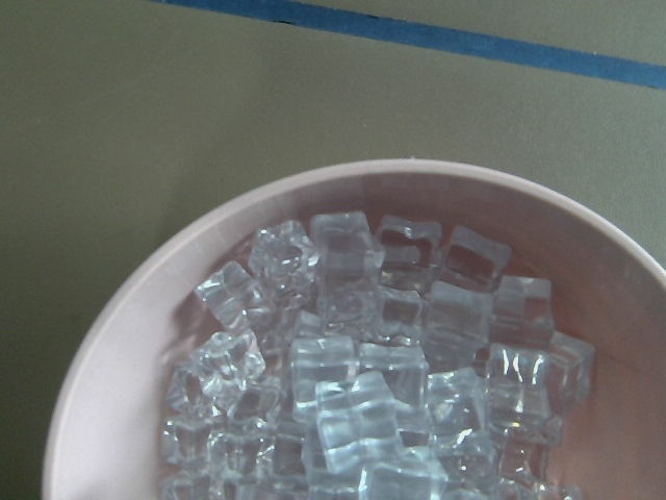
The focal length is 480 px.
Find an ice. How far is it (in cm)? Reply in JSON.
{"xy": [475, 260], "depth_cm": 18.0}
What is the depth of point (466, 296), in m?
0.179
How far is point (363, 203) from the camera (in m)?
0.162
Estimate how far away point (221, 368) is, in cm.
17.9
